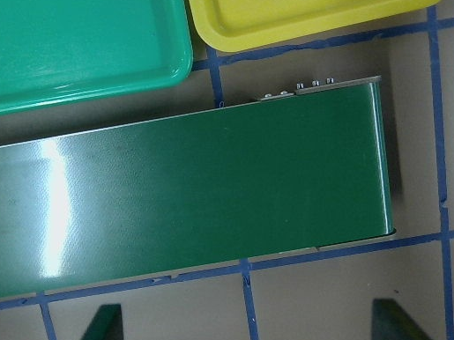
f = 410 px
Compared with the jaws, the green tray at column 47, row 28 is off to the left.
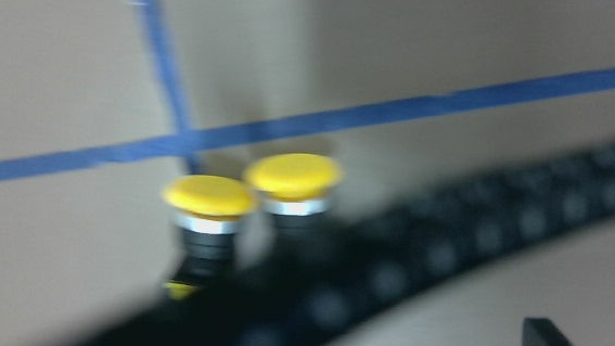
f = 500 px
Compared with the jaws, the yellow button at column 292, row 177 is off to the left.
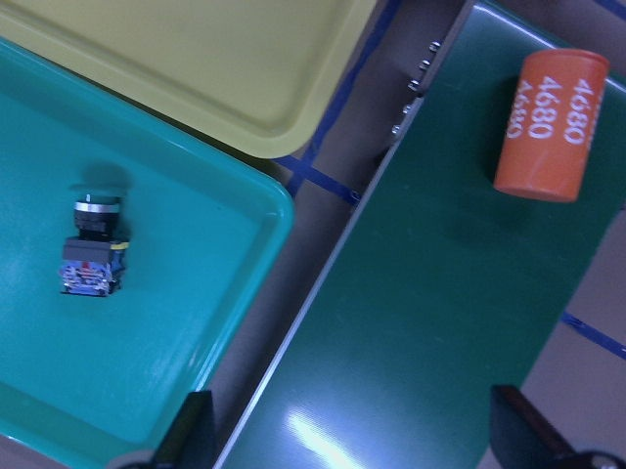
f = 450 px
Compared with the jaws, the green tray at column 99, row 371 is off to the left.
